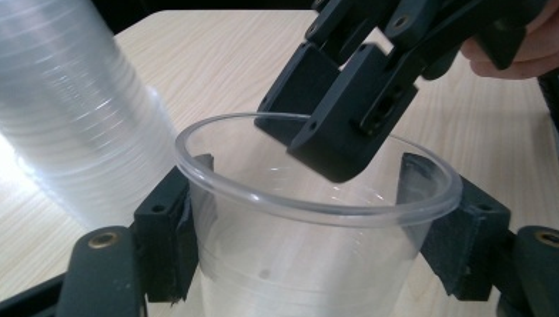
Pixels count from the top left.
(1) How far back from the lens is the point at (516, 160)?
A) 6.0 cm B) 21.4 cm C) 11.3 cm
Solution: B)
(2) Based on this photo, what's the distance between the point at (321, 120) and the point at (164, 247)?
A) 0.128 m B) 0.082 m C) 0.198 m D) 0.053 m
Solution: D)
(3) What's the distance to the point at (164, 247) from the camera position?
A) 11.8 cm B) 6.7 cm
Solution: B)
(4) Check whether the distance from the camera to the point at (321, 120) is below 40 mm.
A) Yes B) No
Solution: B)
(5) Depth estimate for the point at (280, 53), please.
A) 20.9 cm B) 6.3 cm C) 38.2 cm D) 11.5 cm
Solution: C)
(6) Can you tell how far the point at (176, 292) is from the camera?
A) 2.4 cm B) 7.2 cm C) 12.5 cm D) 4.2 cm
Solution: B)
